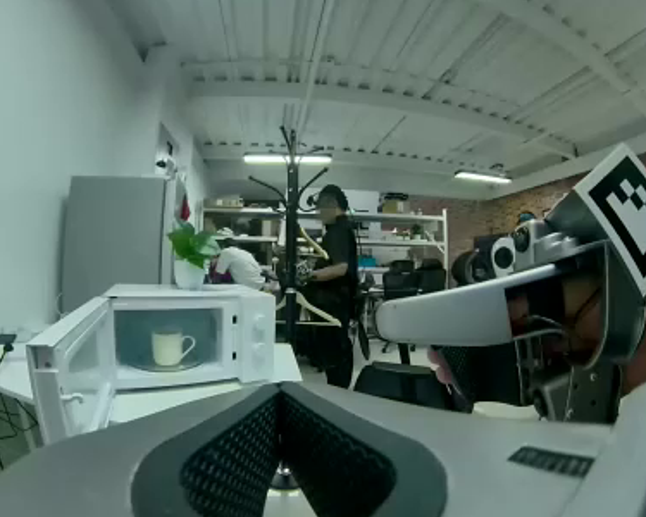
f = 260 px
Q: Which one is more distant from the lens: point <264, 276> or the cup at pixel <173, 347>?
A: Point <264, 276>.
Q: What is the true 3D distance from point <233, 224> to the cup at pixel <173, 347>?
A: Around 349.2 cm.
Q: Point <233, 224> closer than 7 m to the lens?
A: Yes.
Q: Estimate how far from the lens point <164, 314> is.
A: Around 72.0 cm.
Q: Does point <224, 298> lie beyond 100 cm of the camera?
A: No.
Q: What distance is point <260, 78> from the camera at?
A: Around 221.4 cm.
